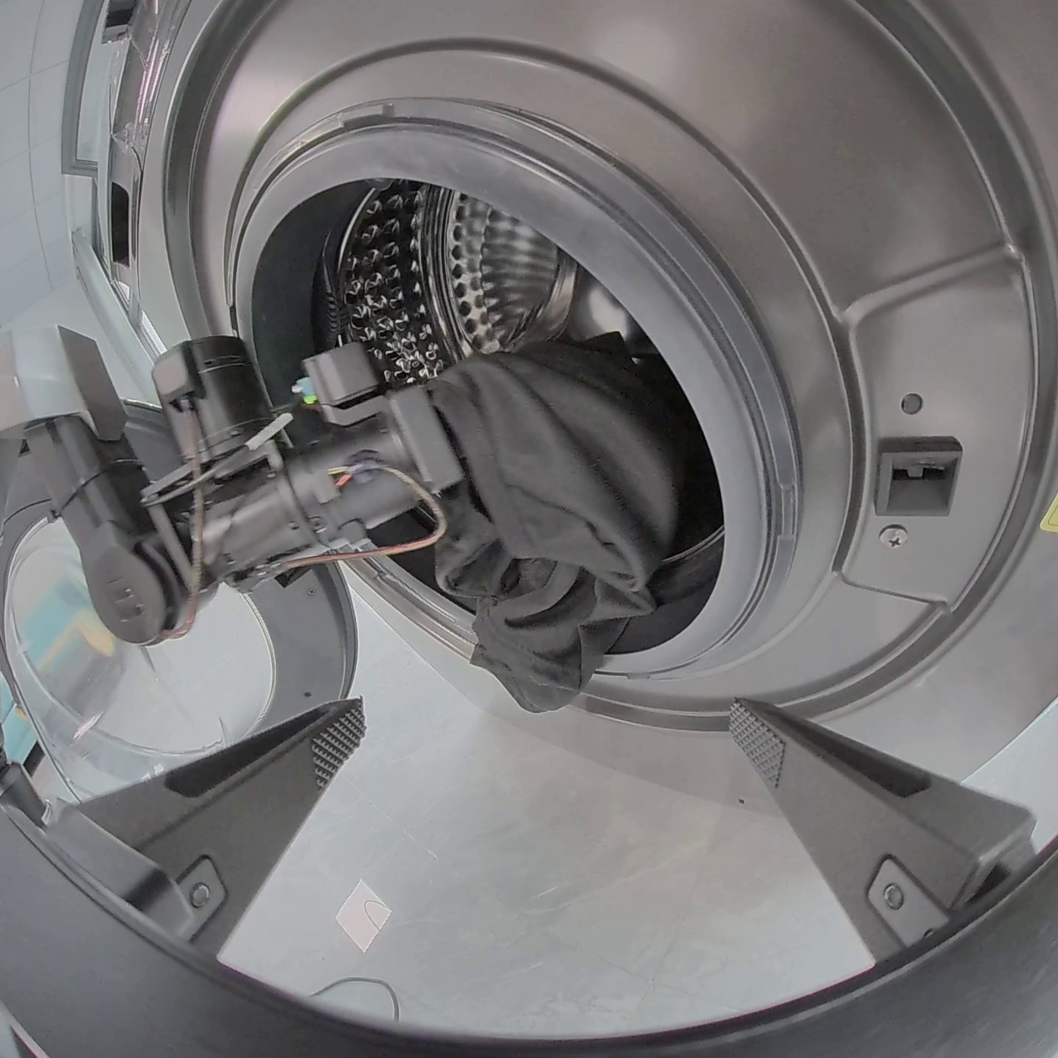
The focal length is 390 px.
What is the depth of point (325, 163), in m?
0.093
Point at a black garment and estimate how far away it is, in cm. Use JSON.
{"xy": [563, 519], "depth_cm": 17.1}
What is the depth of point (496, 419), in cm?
16.8
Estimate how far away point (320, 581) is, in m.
0.328
